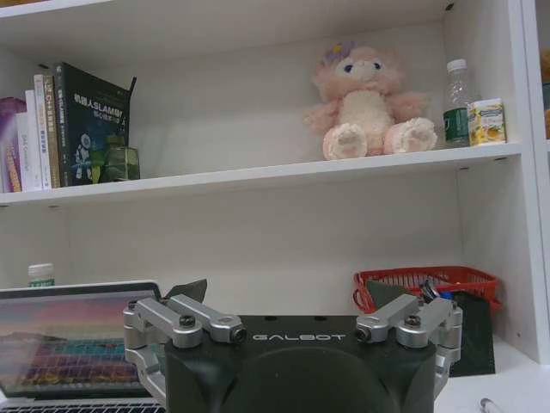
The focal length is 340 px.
(1) More than 100 cm between the camera and the red basket near x=421, y=285?
Solution: Nope
(2) what depth is the spot at pixel x=495, y=254 at
Solution: 62.2 cm
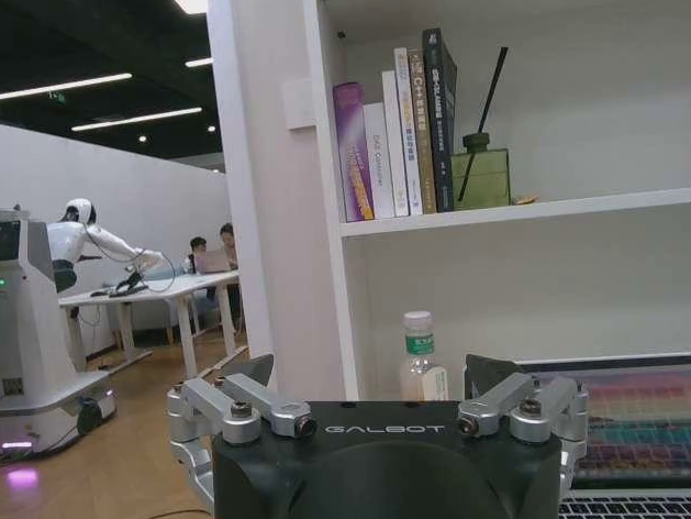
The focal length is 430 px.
(3) More than 160 cm between the camera and the spot at pixel x=445, y=14?
Solution: Nope
(4) what depth is the spot at pixel x=170, y=214 at
Solution: 538.6 cm
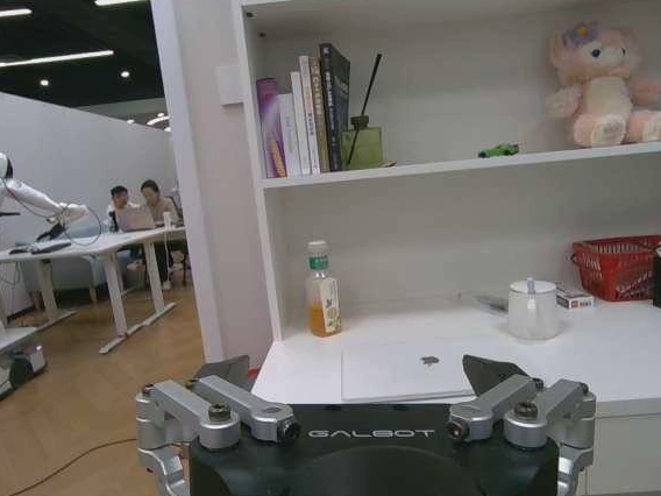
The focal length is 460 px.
(5) More than 30 cm between the camera and the laptop near x=419, y=369?
Solution: Yep
(6) what depth is the spot at pixel x=261, y=165 at
Solution: 93.9 cm
